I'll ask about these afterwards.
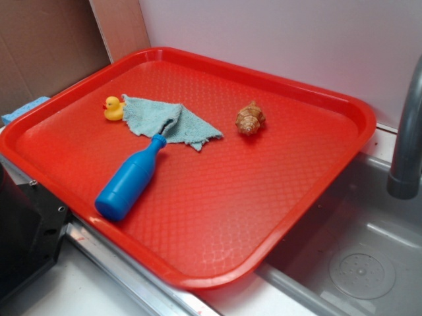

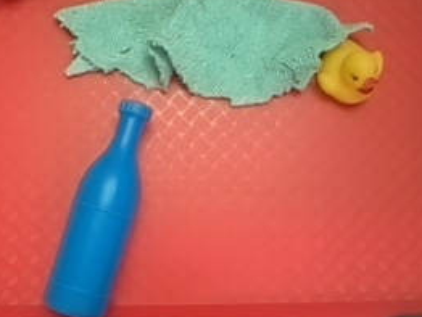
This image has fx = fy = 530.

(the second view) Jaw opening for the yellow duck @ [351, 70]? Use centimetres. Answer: 3.0
